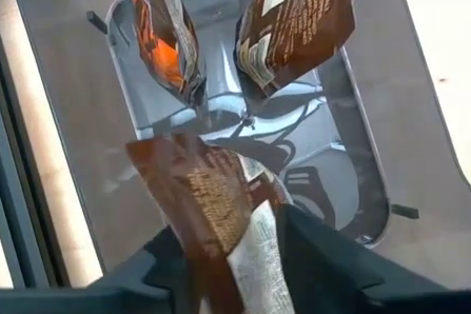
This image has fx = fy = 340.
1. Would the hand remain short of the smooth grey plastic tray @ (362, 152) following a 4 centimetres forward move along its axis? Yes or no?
yes
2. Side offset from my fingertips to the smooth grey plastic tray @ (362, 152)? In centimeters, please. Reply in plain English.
From here, 7.5 centimetres to the right.
